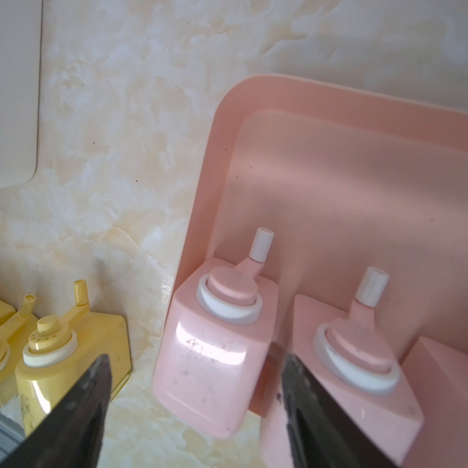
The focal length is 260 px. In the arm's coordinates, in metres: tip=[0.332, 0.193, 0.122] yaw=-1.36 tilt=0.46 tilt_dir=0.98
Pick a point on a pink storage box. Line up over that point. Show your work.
Pink storage box: pixel (397, 169)
Going straight down, the gripper lands at: (219, 329)
Offset right in the image ≈ 0.088 m
Offset up in the image ≈ 0.073 m
Image right, in the arm's axes = (cos(yaw), sin(yaw)) = (cos(-1.36), sin(-1.36)) = (0.209, -0.978)
Image up, in the arm's axes = (-sin(yaw), cos(yaw)) = (0.978, 0.209)
Move = offset right × image right + offset up × image up = 0.088 × (0.209, -0.978) + 0.073 × (0.978, 0.209) = (0.090, -0.071) m
Target = tip + move = (0.332, 0.193) + (0.090, -0.071) = (0.422, 0.122) m
Distance to move = √(0.090² + (-0.071)²) = 0.115 m
Lined up before moving (within 0.02 m)? 0.115 ≥ 0.02, so no
